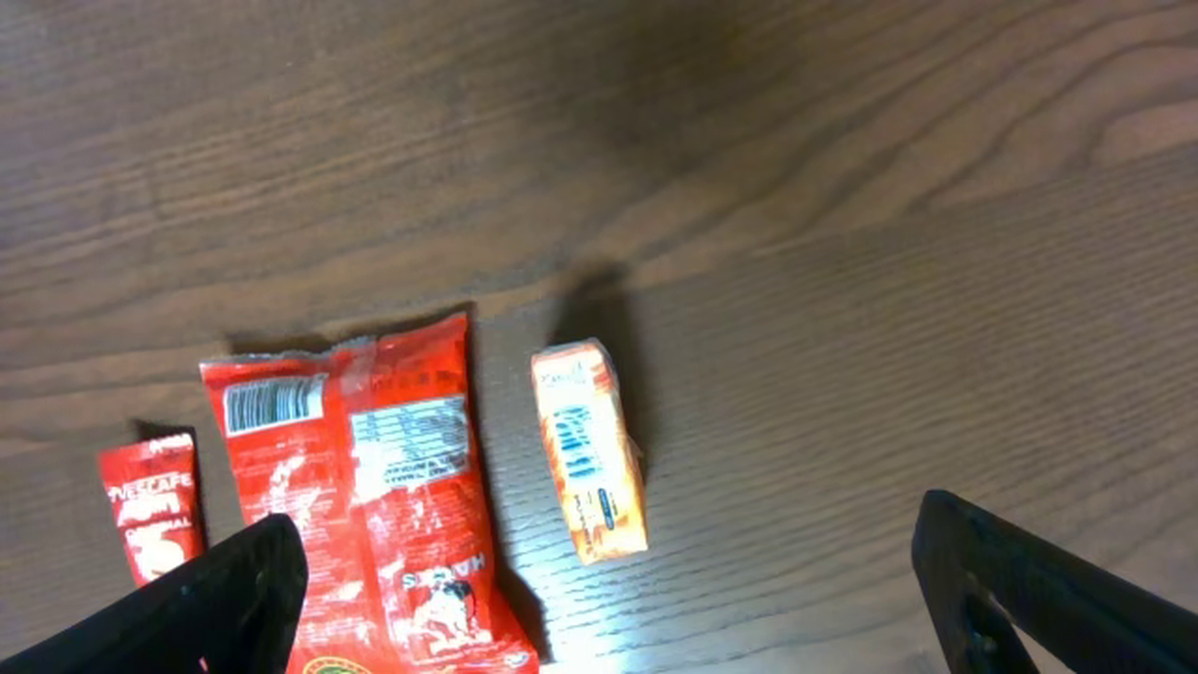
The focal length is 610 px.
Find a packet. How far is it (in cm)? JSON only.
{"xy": [584, 437], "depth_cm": 20.8}
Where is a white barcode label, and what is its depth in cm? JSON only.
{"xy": [268, 403], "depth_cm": 23.5}
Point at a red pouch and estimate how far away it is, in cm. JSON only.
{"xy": [146, 468], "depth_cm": 25.9}
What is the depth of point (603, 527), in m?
0.211
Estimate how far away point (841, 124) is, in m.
0.256
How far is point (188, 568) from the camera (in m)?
0.075
